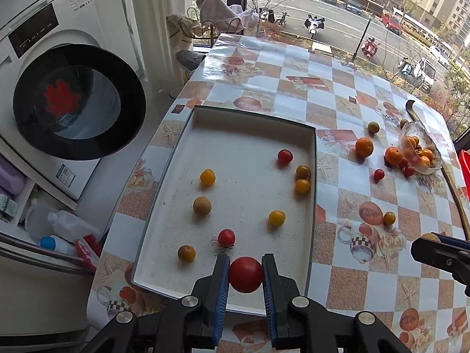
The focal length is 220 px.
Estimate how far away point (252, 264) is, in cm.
11.6
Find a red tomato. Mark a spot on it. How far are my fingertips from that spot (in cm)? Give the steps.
Where the fingertips would meet: at (245, 261), depth ≈ 13.1 cm
Red tomato: at (244, 272), depth ≈ 11.3 cm
Ahead = object depth − fingertip depth = 11.3 − 13.1 = -1.8 cm
Right of the fingertips ≈ 0.0 cm
Down from the fingertips ≈ 0.2 cm
Total distance = √(ahead² + right² + down²) = √((-1.8)² + 0.0² + 0.2²) = 1.8 cm
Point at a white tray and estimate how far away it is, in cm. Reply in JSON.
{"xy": [239, 145], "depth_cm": 34.8}
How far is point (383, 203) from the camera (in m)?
0.333
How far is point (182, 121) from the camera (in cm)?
36.6
